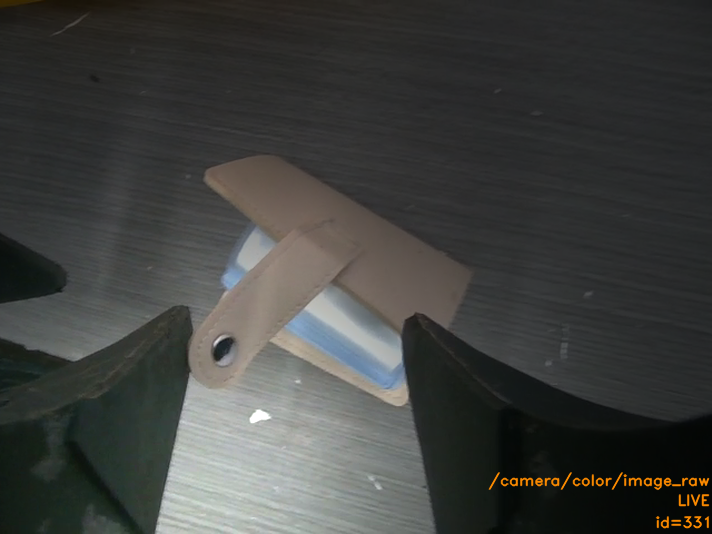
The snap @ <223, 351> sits 25 millimeters from the gripper's fingertips.
